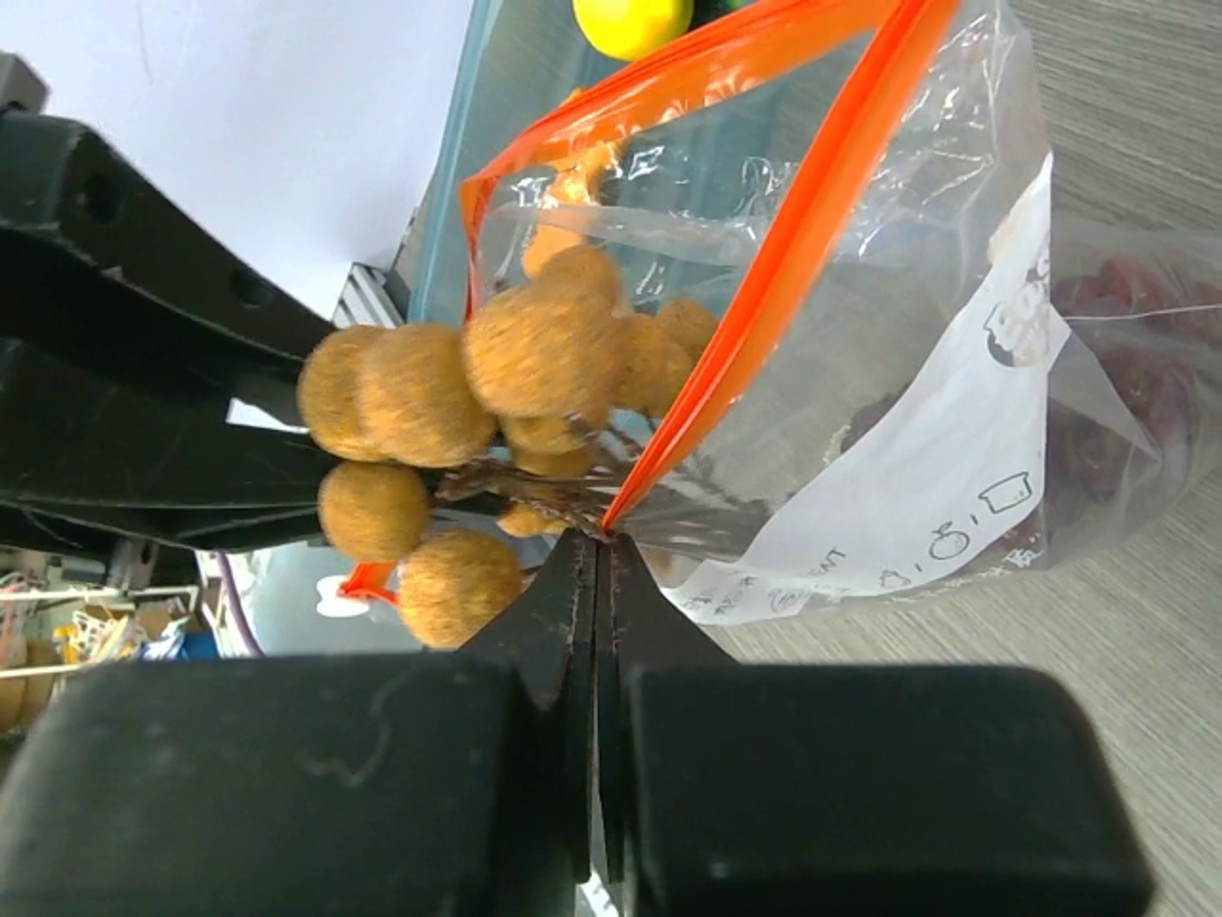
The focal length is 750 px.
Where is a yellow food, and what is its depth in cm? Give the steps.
Position in the image: (371, 505)
Endpoints: (319, 512), (428, 512)
Size in the image = 428 − 319 = 109 px
True size ≈ 2.2 cm
Depth = focal length × true size / size in the image = 750 × 2.2 / 109 = 15.1 cm
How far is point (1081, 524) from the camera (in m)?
0.286
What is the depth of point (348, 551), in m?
0.157
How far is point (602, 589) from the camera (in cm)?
10.8
